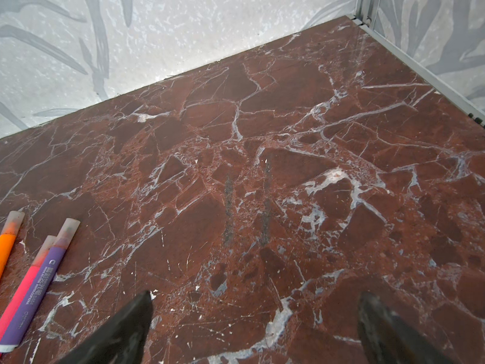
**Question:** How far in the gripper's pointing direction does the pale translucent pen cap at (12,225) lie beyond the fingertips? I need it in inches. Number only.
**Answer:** 7.0

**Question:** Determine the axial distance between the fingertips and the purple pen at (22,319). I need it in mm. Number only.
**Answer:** 75

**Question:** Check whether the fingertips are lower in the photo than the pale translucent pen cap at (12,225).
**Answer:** yes

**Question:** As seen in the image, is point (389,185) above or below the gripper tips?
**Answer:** above

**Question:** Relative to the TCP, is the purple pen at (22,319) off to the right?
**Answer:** no

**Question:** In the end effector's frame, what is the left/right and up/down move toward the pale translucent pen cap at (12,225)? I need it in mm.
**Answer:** left: 340, down: 93

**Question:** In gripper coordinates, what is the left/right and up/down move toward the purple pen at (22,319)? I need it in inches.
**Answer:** left: 9.6, down: 5.2

